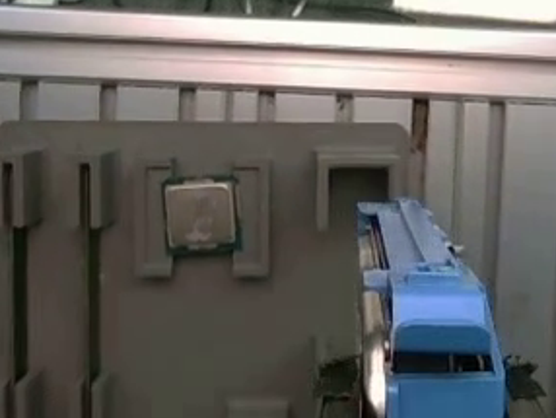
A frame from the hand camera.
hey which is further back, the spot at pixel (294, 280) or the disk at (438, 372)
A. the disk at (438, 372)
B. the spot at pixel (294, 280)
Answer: B
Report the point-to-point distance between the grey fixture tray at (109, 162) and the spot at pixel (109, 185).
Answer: 11mm.
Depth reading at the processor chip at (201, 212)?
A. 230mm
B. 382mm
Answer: B
